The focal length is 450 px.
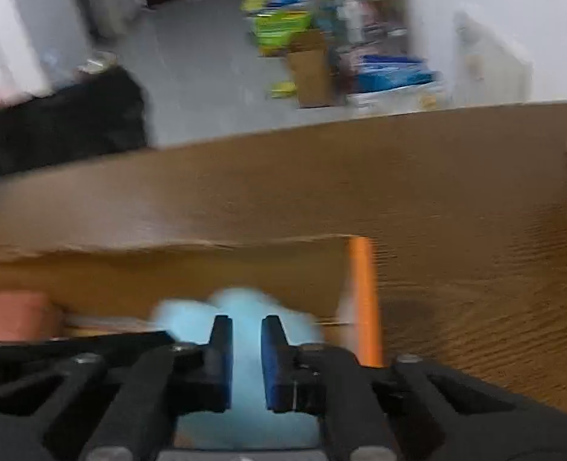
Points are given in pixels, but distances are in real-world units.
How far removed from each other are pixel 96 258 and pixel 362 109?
127.3 cm

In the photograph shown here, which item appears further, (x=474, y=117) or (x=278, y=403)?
(x=474, y=117)

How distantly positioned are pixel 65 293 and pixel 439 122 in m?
0.337

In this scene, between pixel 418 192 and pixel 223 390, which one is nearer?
pixel 223 390

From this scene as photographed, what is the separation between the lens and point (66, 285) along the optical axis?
0.247m

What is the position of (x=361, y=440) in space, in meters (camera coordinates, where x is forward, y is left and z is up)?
(0.063, -0.013, -0.032)

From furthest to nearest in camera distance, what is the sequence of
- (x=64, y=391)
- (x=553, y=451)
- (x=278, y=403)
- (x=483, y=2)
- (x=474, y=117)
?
1. (x=483, y=2)
2. (x=474, y=117)
3. (x=278, y=403)
4. (x=64, y=391)
5. (x=553, y=451)

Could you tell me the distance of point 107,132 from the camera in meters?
0.995

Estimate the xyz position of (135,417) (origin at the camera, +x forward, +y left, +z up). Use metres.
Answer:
(0.068, 0.024, -0.031)

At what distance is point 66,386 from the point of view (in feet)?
0.247

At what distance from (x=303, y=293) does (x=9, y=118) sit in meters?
1.040

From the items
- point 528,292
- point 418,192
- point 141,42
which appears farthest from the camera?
point 141,42

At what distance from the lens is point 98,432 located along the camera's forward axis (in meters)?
0.061

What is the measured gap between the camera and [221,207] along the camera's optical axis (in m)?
0.343

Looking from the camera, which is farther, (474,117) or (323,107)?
(323,107)

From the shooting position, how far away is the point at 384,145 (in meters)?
0.371

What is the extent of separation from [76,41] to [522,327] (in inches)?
131.32

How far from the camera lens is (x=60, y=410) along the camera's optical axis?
0.066 m

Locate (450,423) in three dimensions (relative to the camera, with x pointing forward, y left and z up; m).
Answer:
(0.065, -0.028, -0.031)

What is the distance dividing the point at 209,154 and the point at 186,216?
8.3 centimetres

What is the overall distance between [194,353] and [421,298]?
18.3 cm

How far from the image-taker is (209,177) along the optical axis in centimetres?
37.4

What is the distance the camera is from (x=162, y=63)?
9.114 feet
